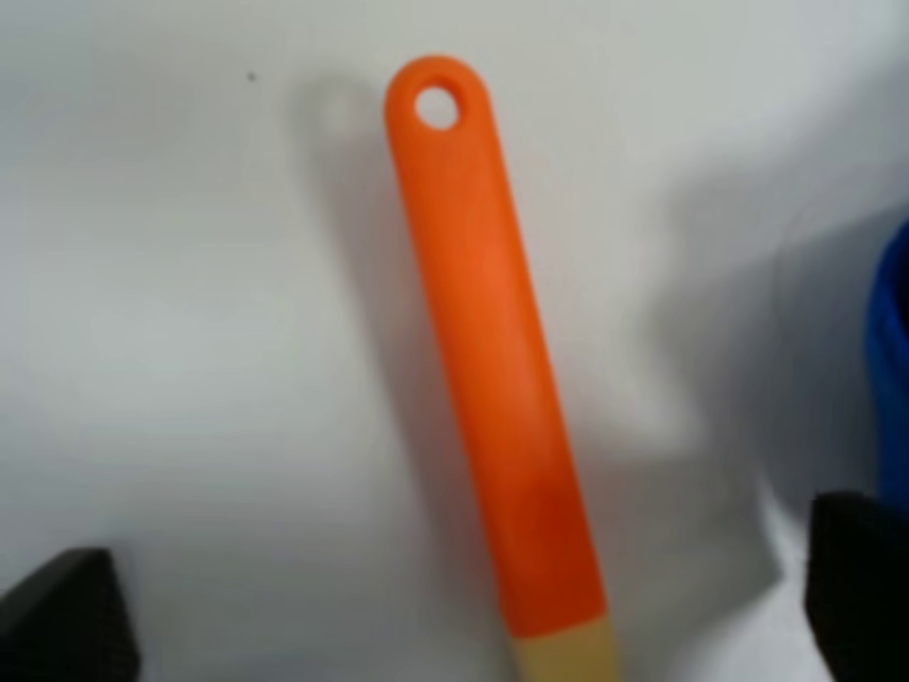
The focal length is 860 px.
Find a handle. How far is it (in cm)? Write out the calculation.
Location: (490, 385)
Endpoints: (447, 386), (548, 362)
Apparent span = √((548 - 447)² + (386 - 362)²) = 104 px
Real span ≈ 1.4 cm
Depth = focal length · real span / apparent span = 860 · 1.4 / 104 = 11.6 cm
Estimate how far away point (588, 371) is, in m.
0.13
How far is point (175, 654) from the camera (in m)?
0.12
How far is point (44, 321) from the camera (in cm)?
12.0
